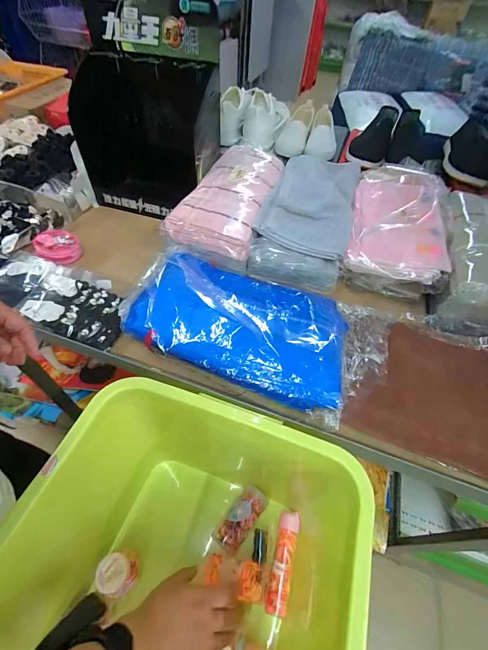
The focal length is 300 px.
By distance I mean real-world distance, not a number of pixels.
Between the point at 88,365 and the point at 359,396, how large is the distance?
0.937 metres

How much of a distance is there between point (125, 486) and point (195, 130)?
825mm

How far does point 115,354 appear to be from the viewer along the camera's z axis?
49.6 centimetres

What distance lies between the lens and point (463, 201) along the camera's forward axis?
64.2 centimetres

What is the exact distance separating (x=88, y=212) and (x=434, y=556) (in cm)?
132.4

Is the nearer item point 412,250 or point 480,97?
point 412,250

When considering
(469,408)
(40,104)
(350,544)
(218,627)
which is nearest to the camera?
(350,544)

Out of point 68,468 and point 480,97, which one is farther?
point 480,97

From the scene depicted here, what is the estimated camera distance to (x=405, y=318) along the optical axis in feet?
1.819

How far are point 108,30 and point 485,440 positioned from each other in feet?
3.381

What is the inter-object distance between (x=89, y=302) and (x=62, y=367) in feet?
2.028

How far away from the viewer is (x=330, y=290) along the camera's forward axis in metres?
0.598

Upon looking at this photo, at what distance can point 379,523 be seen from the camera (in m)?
0.762

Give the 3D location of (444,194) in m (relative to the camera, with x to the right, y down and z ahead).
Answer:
(0.419, -0.274, 0.632)

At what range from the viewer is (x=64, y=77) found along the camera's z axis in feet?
3.367

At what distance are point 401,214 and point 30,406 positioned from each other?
1.149 m

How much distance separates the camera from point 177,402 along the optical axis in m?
0.430

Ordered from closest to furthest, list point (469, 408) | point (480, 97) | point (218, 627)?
1. point (218, 627)
2. point (469, 408)
3. point (480, 97)

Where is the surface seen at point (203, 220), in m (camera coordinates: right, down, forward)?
(-0.079, -0.202, 0.577)

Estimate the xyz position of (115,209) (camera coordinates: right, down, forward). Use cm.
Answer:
(-34.4, -30.8, 79.3)

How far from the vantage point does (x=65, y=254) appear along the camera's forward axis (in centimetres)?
62.9

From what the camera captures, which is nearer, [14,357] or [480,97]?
[14,357]

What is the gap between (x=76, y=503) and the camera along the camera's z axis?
1.623 ft
